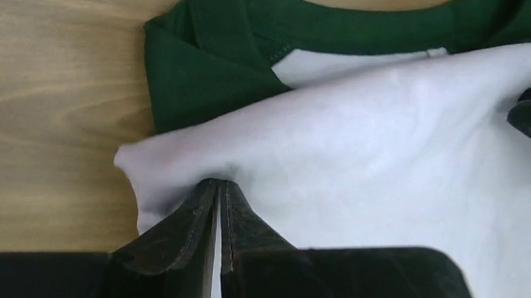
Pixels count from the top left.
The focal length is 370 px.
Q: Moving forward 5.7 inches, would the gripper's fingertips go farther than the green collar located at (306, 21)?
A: yep
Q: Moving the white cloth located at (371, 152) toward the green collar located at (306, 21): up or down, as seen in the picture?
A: up
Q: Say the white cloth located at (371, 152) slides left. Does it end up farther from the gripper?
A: nope
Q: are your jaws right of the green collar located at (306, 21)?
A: nope
